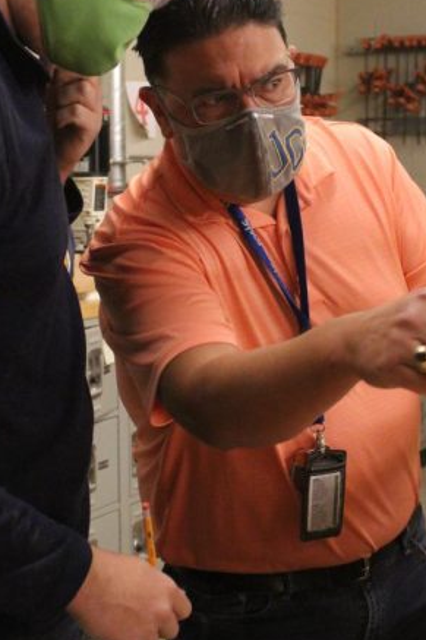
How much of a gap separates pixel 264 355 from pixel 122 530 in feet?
8.16

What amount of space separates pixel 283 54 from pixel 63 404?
53 cm

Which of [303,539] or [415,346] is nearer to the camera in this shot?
[415,346]

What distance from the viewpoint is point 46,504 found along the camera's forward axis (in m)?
1.17

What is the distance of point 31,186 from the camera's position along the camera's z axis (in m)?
1.09

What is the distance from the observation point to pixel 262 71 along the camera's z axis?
141 cm

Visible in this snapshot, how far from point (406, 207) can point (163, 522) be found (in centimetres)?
51

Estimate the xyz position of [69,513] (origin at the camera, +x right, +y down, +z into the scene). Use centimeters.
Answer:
(-14, 19, 121)

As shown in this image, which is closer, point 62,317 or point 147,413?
point 62,317

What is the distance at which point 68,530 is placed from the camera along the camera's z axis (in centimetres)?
111

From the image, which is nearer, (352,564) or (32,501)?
(32,501)

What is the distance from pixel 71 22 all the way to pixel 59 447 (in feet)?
1.38

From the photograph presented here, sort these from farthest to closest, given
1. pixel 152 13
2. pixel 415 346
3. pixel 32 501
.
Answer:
1. pixel 152 13
2. pixel 32 501
3. pixel 415 346

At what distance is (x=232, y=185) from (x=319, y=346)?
396mm

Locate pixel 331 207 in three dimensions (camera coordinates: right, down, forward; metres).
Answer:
(0.15, -0.14, 1.48)

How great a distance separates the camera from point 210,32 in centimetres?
136

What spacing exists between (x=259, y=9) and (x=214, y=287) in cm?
33

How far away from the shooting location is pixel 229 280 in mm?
1405

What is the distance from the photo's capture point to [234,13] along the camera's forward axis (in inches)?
53.5

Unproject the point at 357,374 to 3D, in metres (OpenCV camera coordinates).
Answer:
(0.13, 0.05, 1.06)

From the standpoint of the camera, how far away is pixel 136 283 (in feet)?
4.51

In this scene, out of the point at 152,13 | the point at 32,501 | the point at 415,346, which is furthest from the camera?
the point at 152,13

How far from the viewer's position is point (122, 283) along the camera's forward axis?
139cm
